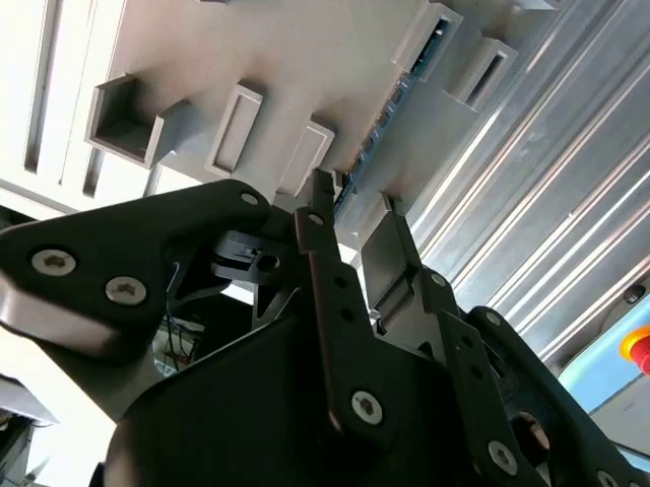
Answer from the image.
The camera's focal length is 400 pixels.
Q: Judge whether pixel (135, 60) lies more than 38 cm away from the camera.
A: No.
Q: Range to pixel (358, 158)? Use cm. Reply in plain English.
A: The depth is 25.9 cm.
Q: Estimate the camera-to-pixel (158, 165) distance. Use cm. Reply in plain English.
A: It's 27.4 cm away.
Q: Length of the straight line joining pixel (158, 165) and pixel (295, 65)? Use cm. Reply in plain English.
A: Roughly 11.6 cm in a straight line.
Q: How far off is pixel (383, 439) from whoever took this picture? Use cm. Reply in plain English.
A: Pixel (383, 439) sits about 6.2 cm away.
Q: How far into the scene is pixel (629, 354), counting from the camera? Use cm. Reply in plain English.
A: Pixel (629, 354) sits about 30.4 cm away.
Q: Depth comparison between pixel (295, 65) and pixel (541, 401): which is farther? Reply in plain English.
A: pixel (295, 65)
